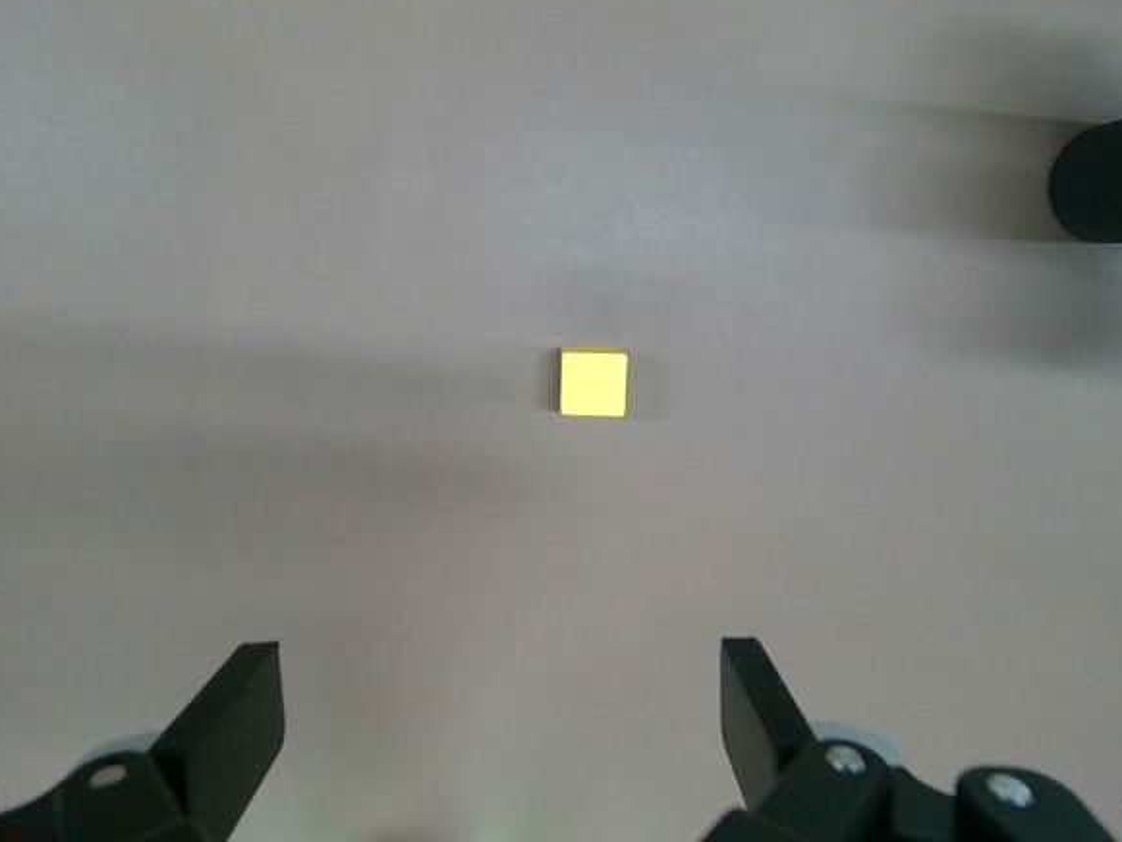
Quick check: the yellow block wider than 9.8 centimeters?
No

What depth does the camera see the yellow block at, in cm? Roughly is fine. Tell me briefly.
The z-distance from the camera to the yellow block is 58 centimeters.

